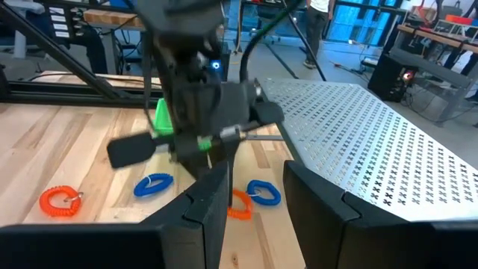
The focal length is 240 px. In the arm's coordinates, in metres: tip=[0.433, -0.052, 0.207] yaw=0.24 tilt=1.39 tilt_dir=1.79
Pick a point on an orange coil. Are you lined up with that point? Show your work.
Orange coil: at (55, 211)
Spot straight below the gripper: below the image
Error right in the image ≈ -0.229 m
Error up in the image ≈ 0.131 m
Image right, in the arm's axes = (cos(yaw), sin(yaw)) = (cos(0.24), sin(0.24)) = (0.971, 0.238)
Image up, in the arm's axes = (-sin(yaw), cos(yaw)) = (-0.238, 0.971)
Move = error right · image right + error up · image up = -0.229 · (0.971, 0.238) + 0.131 · (-0.238, 0.971) = (-0.254, 0.073) m
Target = tip + move = (0.433, -0.052) + (-0.254, 0.073) = (0.179, 0.021) m
Distance to move = √((-0.254)² + 0.073²) = 0.264 m
Lined up (within 0.02 m)? 0.264 ≥ 0.02, so no
